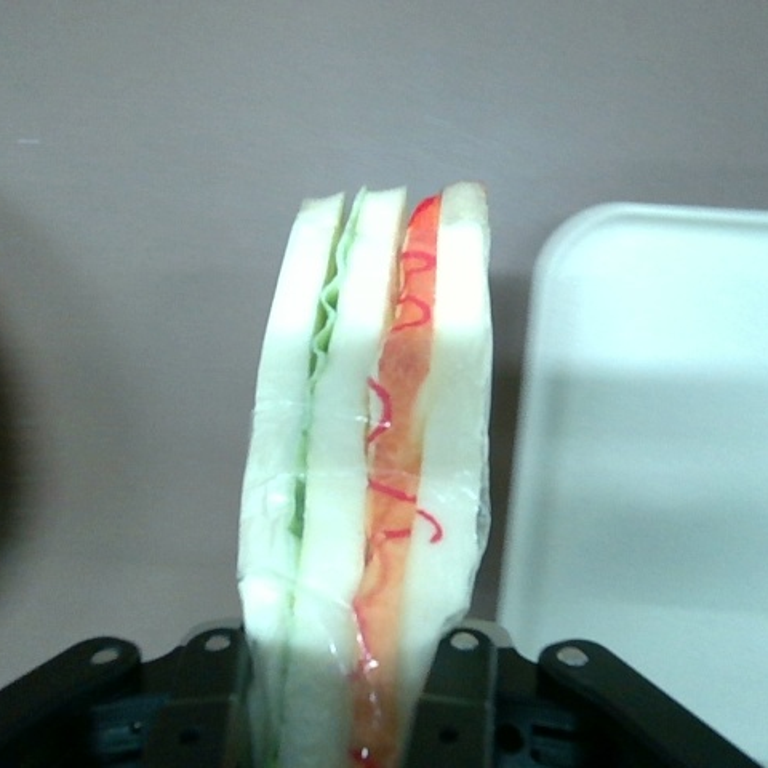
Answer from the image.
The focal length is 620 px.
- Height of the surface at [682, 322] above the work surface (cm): 0
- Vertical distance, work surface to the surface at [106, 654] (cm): 19
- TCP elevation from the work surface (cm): 13
